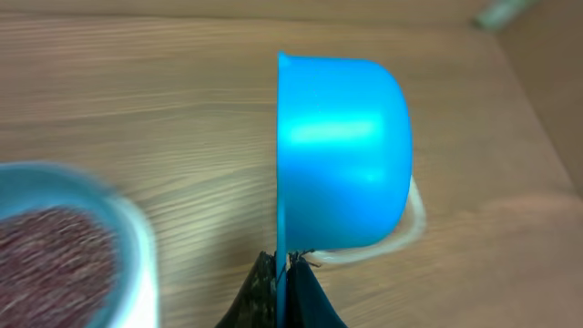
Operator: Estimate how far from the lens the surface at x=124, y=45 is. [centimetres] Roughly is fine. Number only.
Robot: 41
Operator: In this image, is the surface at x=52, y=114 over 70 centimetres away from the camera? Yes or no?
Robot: No.
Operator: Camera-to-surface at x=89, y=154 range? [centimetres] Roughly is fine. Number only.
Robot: 35
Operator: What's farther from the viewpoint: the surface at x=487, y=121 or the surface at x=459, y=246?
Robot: surface at x=487, y=121
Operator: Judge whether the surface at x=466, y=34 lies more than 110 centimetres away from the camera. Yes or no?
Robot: No.
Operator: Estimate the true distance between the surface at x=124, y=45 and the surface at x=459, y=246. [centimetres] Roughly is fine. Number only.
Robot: 56
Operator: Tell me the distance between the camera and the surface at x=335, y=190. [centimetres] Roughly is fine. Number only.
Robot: 9
